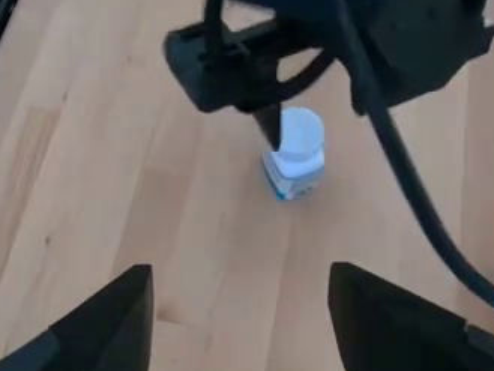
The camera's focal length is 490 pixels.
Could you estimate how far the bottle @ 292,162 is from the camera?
37.5 cm.

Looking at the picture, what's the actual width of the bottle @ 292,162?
4.6 cm.

